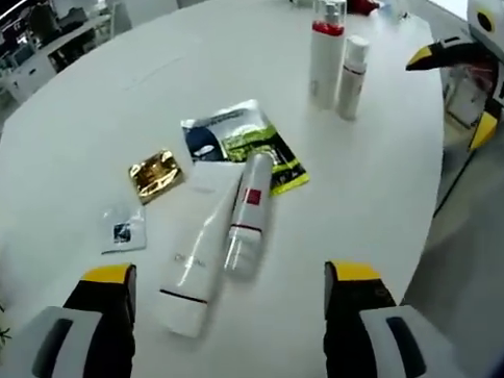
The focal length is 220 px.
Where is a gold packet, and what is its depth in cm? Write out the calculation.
Position in the image: (154, 175)
Opposite edges: (135, 186), (177, 164)
Size in pixels = √((177 - 135)² + (186 - 164)²) = 47 px
Actual size ≈ 6.2 cm
Distance from the camera = focal length × actual size / size in pixels = 220 × 6.2 / 47 = 29.0 cm
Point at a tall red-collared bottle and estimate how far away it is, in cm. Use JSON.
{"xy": [328, 29], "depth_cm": 21.5}
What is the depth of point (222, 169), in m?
0.26
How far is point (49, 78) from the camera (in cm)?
148.6
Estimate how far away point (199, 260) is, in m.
0.17
